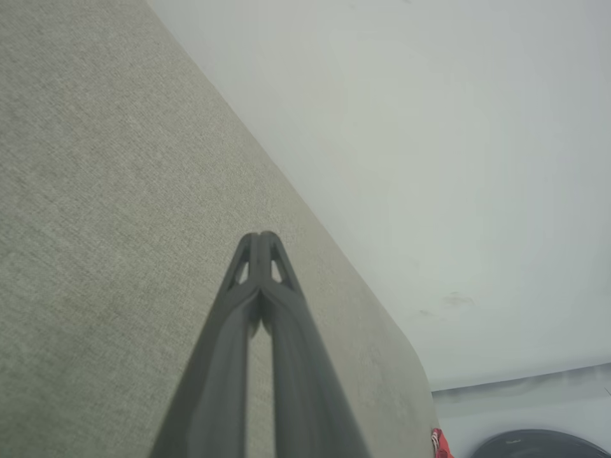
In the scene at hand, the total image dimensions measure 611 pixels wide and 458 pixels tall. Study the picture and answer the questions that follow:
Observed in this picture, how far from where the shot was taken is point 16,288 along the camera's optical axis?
119 mm

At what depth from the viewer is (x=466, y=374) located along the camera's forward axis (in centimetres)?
113.5

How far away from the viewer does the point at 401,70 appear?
521mm

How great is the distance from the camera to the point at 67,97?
17.2 centimetres

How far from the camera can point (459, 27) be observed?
48.1 cm

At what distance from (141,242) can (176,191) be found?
2.20 inches

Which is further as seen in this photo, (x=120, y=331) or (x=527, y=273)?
(x=527, y=273)

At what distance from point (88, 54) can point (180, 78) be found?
10.8cm

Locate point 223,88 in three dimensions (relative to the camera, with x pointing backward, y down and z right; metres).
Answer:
(-0.540, -0.253, -0.146)

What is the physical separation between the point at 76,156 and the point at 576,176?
2.670ft

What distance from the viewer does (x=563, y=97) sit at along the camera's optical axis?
0.546 m

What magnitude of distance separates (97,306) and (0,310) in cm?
4.0

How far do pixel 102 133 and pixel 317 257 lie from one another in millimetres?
277

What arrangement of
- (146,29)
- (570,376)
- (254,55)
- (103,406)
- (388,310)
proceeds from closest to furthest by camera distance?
(103,406) < (146,29) < (254,55) < (388,310) < (570,376)

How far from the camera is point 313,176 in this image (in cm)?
65.3

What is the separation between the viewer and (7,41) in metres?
0.151

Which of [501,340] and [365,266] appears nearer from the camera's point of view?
[365,266]

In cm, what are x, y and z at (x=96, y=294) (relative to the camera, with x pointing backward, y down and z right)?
(-14.8, 3.3, -10.5)

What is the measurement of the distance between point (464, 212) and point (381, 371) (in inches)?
16.77

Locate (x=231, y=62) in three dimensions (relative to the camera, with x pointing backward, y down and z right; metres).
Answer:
(-0.514, -0.286, -0.126)

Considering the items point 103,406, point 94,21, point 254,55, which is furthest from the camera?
point 254,55

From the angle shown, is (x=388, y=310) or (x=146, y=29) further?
(x=388, y=310)

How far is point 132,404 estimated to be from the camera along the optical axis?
14.6 centimetres
